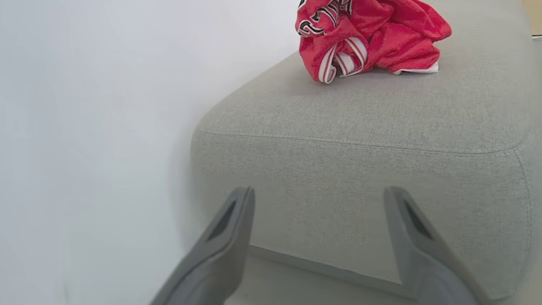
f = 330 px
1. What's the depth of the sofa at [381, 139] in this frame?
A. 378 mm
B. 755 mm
A
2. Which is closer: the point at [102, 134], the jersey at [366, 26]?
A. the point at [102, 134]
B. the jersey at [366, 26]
B
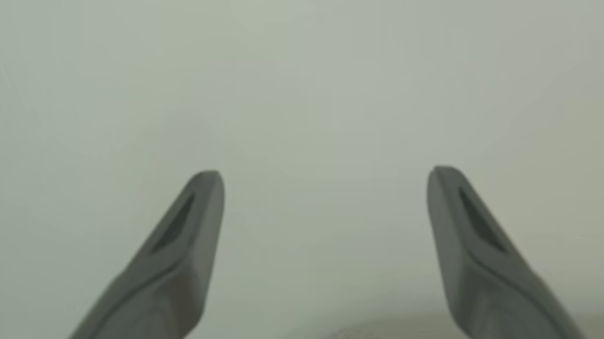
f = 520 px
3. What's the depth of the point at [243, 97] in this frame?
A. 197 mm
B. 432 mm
B
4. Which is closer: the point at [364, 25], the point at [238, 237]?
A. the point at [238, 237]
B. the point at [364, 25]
B
